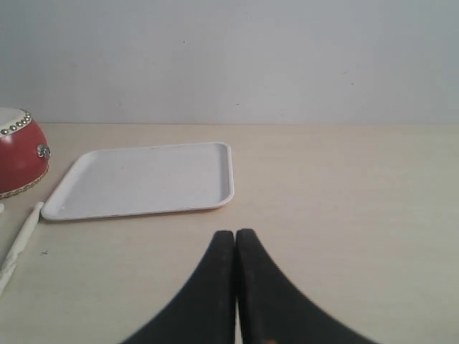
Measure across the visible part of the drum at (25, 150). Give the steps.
Physical size: about 12.3 cm
Opposite edges: (25, 110), (25, 190)
Apparent size = 190 - 110 = 80 px
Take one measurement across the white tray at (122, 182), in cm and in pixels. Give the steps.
Physical size: about 26.4 cm
Opposite edges: (58, 186), (231, 174)
Apparent size = sqrt((231 - 58)^2 + (186 - 174)^2) = 173 px
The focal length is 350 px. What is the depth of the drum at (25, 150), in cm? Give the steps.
Depth = focal length * physical size / apparent size = 350 * 12.3 / 80 = 53.8 cm
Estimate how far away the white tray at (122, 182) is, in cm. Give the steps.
Depth = focal length * physical size / apparent size = 350 * 26.4 / 173 = 53.4 cm
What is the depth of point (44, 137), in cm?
57.5
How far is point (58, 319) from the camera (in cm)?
34.2
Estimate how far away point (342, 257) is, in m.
0.387
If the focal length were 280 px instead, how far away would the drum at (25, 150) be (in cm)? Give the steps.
Depth = focal length * physical size / apparent size = 280 * 12.3 / 80 = 43.0 cm
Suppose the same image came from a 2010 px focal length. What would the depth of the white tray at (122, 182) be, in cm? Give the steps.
Depth = focal length * physical size / apparent size = 2010 * 26.4 / 173 = 306.7 cm
